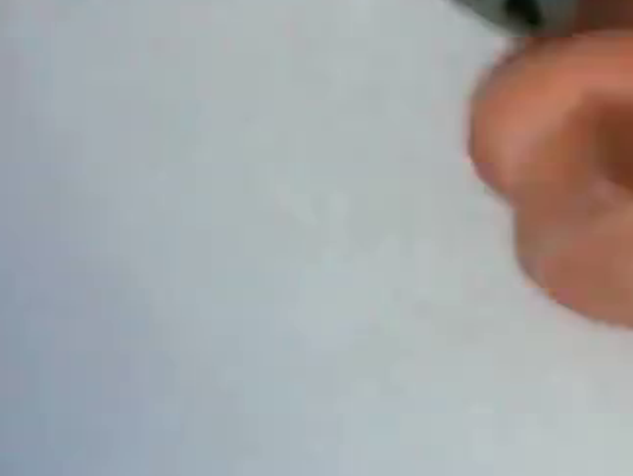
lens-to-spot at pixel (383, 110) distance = 129 mm
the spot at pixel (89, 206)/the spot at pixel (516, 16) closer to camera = the spot at pixel (516, 16)
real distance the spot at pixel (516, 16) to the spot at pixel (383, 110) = 51 mm
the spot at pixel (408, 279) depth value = 139 mm
